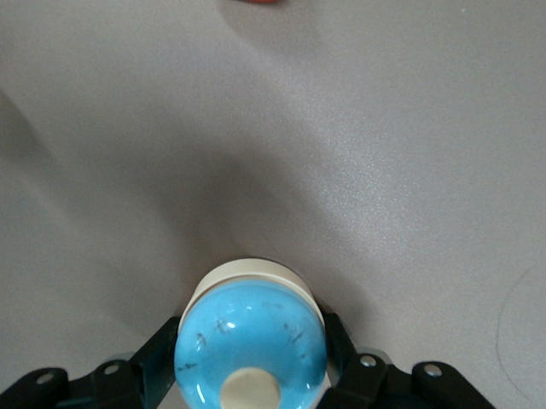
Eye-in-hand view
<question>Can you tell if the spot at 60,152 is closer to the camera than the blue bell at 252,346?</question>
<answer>no</answer>
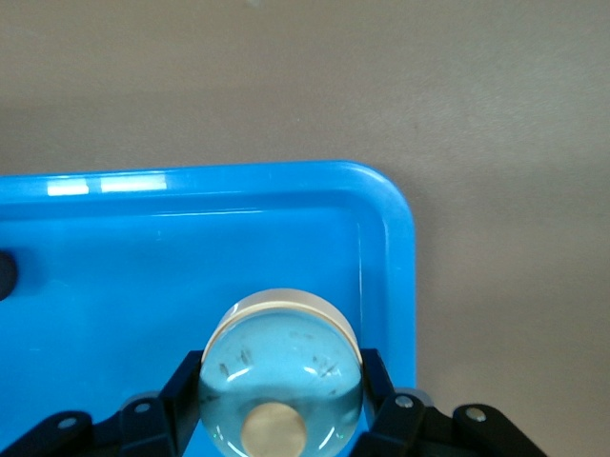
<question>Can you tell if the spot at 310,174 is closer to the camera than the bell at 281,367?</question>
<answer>no</answer>
